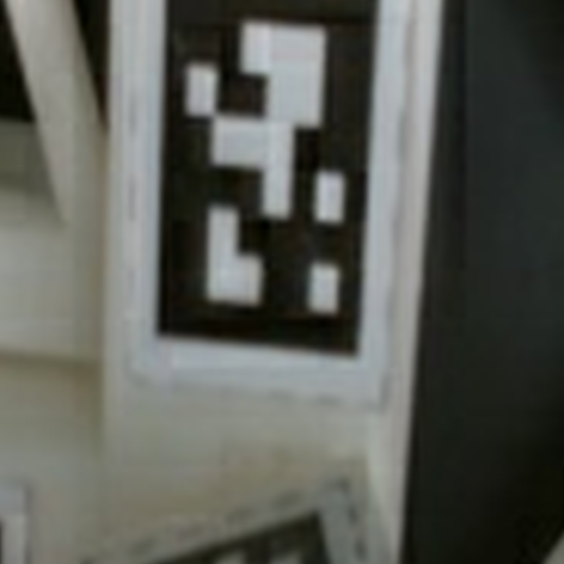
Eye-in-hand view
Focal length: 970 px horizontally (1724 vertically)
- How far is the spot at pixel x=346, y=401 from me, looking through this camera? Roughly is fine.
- 4 in
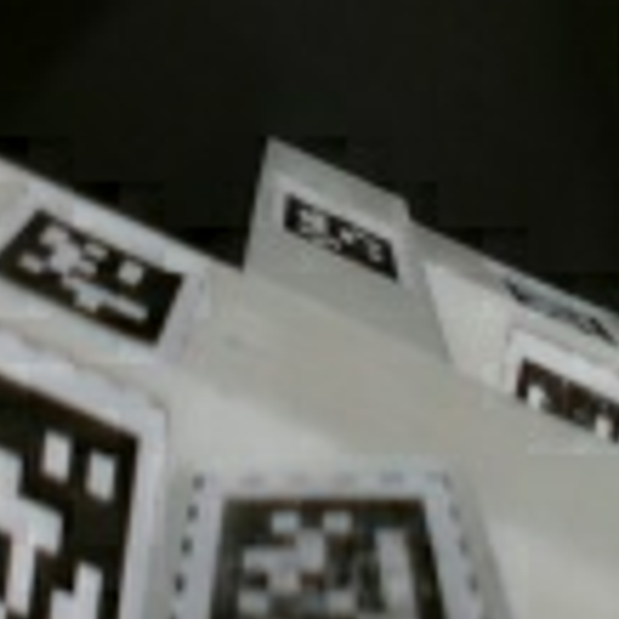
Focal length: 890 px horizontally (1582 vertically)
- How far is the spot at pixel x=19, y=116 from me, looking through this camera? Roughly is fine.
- 7 in
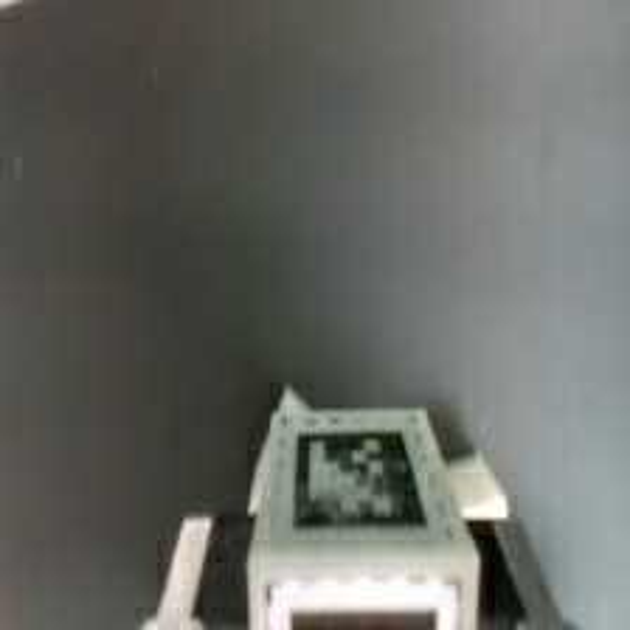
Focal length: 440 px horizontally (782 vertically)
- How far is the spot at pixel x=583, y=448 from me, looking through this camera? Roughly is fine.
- 9 in
